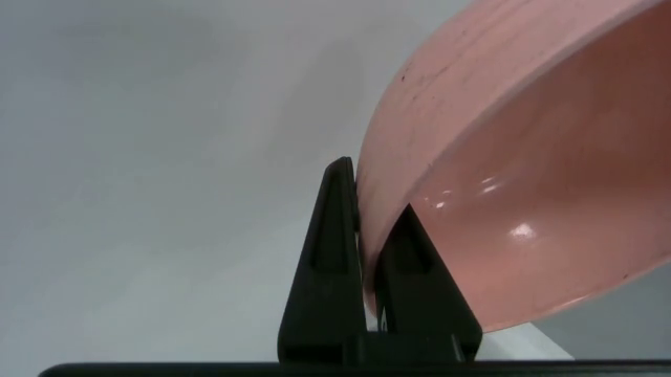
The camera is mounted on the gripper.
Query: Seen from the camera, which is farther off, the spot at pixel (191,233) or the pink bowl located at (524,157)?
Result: The spot at pixel (191,233) is the more distant one.
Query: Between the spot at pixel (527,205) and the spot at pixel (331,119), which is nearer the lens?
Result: The spot at pixel (527,205) is the nearer one.
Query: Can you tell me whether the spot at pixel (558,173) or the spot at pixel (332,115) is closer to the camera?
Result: The nearer one is the spot at pixel (558,173).
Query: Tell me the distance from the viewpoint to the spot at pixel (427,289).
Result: I'd say 7.3 centimetres.
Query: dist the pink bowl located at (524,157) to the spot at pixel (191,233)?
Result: Looks like 16.4 centimetres.
